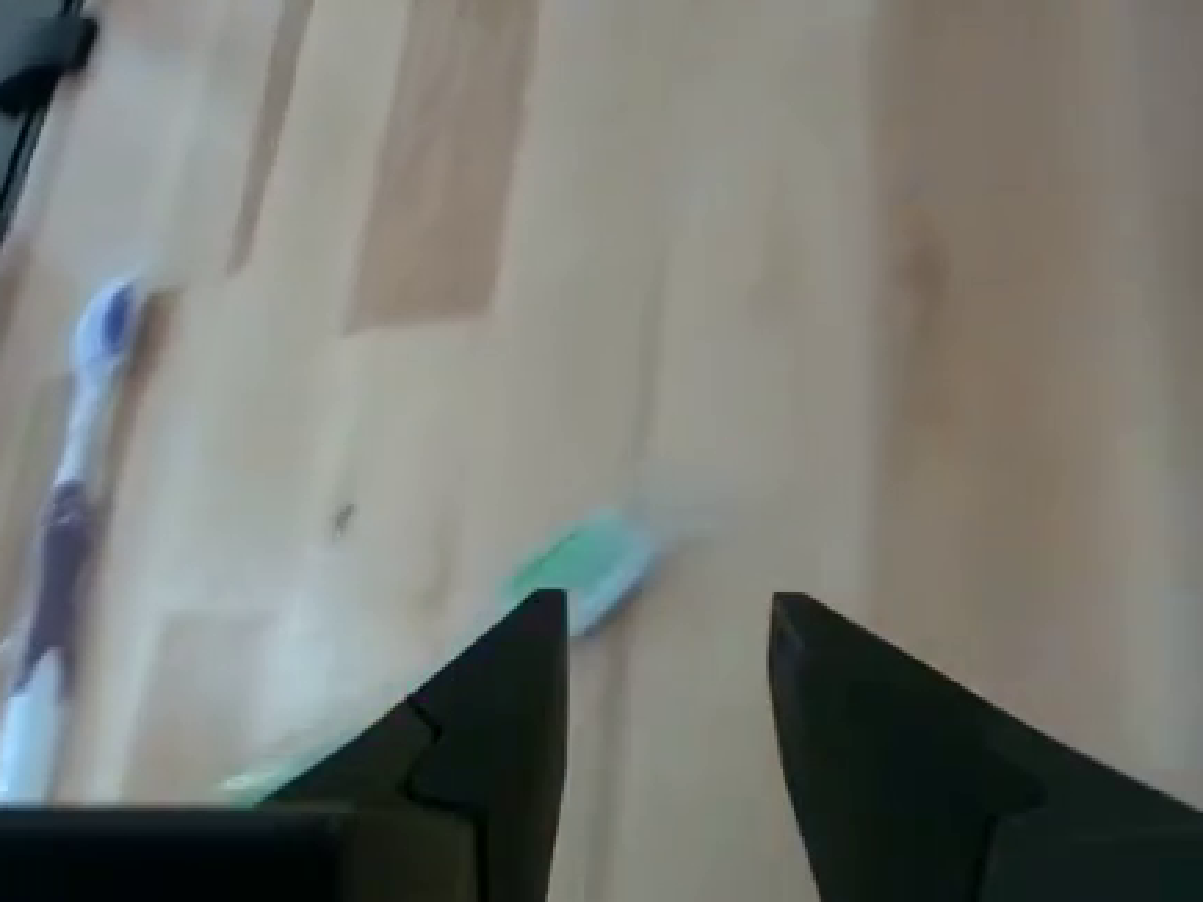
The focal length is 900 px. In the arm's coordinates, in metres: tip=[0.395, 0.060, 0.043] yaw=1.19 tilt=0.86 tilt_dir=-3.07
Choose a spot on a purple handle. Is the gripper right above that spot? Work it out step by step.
Purple handle: pixel (64, 551)
Spot straight below the gripper: (783, 689)
Offset right in the image ~ -0.197 m
Offset up in the image ~ 0.049 m
Image right, in the arm's axes = (cos(yaw), sin(yaw)) = (cos(1.19), sin(1.19)) = (0.372, 0.928)
Image up, in the arm's axes = (-sin(yaw), cos(yaw)) = (-0.928, 0.372)
Move = offset right * image right + offset up * image up = -0.197 * (0.372, 0.928) + 0.049 * (-0.928, 0.372) = (-0.119, -0.165) m
New position = tip + move = (0.395, 0.060) + (-0.119, -0.165) = (0.276, -0.105) m
Length of the move = sqrt((-0.119)**2 + (-0.165)**2) = 0.203 m
Lined up (within 0.02 m)? 0.203 >= 0.02, so no
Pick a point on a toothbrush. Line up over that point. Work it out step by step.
Toothbrush: pixel (34, 709)
Spot straight below the gripper: (783, 689)
Offset right in the image ~ -0.194 m
Offset up in the image ~ 0.005 m, after correcting for the viewing angle (in raw pixels, the point is below the landing spot)
Image right, in the arm's axes = (cos(yaw), sin(yaw)) = (cos(1.19), sin(1.19)) = (0.372, 0.928)
Image up, in the arm's axes = (-sin(yaw), cos(yaw)) = (-0.928, 0.372)
Move = offset right * image right + offset up * image up = -0.194 * (0.372, 0.928) + 0.005 * (-0.928, 0.372) = (-0.077, -0.178) m
New position = tip + move = (0.395, 0.060) + (-0.077, -0.178) = (0.318, -0.118) m
Length of the move = sqrt((-0.077)**2 + (-0.178)**2) = 0.194 m
Lined up already (within 0.02 m)? 0.194 >= 0.02, so no
